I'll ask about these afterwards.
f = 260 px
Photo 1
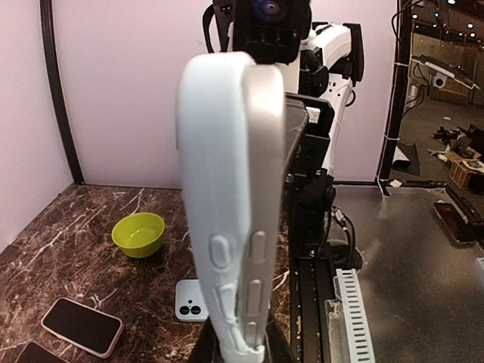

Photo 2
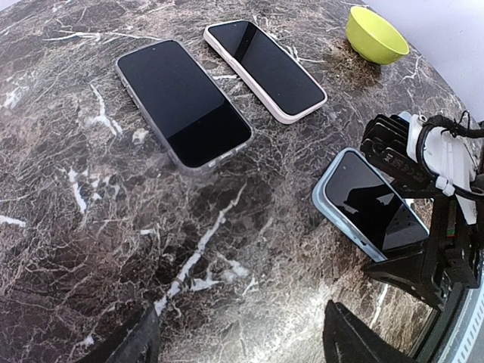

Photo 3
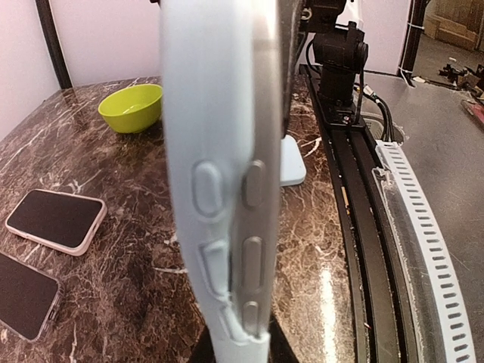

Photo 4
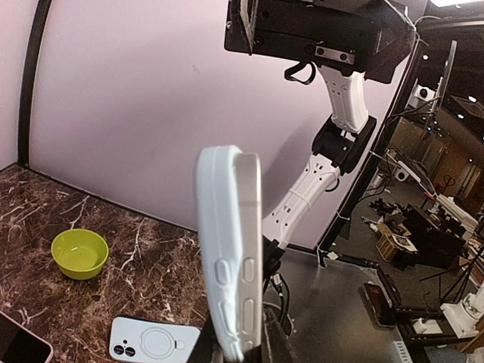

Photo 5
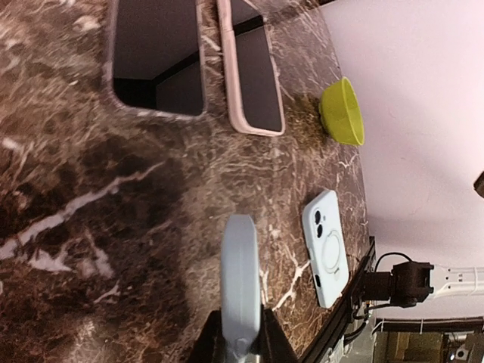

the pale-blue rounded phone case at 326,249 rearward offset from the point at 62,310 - 20.8 centimeters
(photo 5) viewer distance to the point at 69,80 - 10.8 centimeters
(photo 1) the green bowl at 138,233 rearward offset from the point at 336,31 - 16.8 centimeters
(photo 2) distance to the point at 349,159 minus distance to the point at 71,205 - 6.0 centimeters
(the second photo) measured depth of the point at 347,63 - 32.2 centimeters
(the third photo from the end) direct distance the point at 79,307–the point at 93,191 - 15.8 centimeters
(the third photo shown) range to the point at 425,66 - 275.9 centimeters
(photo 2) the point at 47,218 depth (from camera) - 16.4 centimeters
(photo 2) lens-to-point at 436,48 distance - 45.0 centimeters
